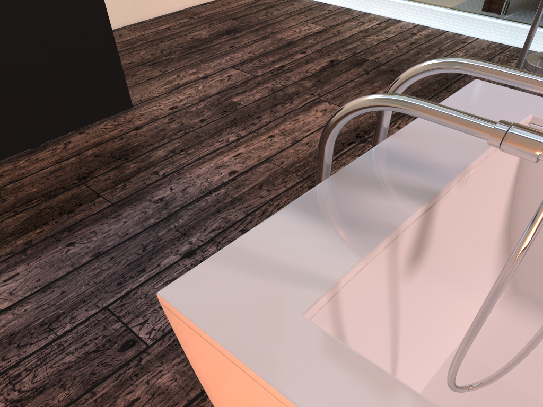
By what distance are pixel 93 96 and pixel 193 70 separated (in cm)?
71

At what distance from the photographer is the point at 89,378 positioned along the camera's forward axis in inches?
48.1

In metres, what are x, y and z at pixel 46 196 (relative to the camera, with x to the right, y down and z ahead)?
(-0.86, -0.10, 1.80)

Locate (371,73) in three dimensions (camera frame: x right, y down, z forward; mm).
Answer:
(562, -830, 2626)

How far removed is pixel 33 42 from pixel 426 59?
2.09m

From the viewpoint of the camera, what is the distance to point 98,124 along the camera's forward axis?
7.30 feet

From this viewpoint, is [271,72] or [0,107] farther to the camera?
[271,72]

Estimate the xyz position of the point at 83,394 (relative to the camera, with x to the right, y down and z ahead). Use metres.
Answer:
(-0.48, 0.44, 1.19)

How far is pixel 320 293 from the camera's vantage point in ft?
1.74

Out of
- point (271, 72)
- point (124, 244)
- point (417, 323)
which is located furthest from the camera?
point (271, 72)

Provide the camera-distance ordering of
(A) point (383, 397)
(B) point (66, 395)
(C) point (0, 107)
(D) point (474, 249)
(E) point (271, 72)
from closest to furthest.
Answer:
(A) point (383, 397) → (D) point (474, 249) → (B) point (66, 395) → (C) point (0, 107) → (E) point (271, 72)

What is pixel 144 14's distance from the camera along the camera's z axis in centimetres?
340

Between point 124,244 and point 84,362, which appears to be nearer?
point 84,362

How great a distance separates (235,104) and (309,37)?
41.2 inches

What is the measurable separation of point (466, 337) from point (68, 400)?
1037 millimetres

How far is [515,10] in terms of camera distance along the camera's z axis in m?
2.83

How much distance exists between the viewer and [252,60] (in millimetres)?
2812

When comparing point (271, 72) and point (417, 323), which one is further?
point (271, 72)

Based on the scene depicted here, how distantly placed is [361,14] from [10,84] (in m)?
2.51

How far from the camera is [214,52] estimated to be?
2913 millimetres

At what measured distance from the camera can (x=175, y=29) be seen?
10.7ft

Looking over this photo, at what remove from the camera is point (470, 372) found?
0.88 metres

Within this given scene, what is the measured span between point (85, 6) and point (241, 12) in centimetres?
179
